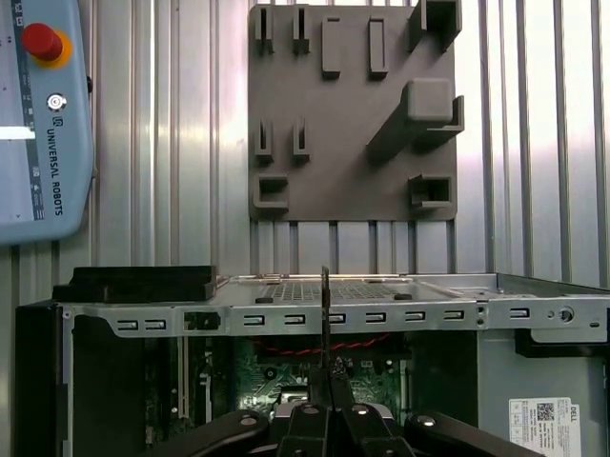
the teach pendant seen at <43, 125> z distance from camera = 34.1 cm.
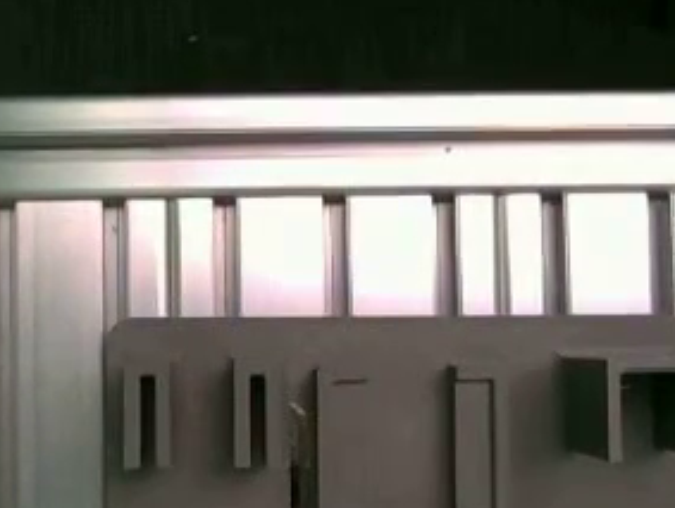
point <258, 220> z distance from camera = 34.1 cm.
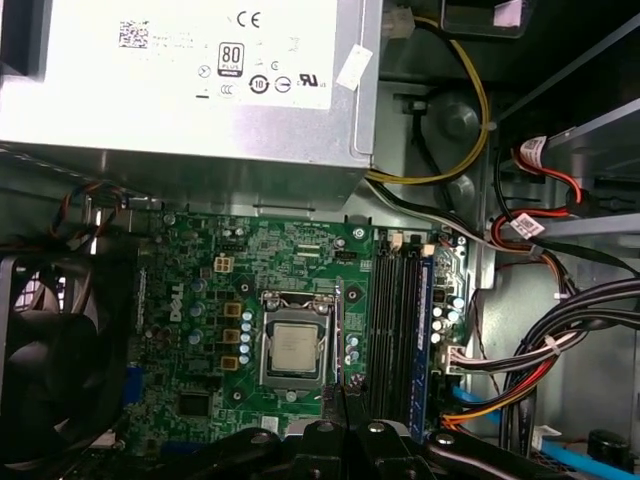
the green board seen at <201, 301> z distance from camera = 27.5 cm.
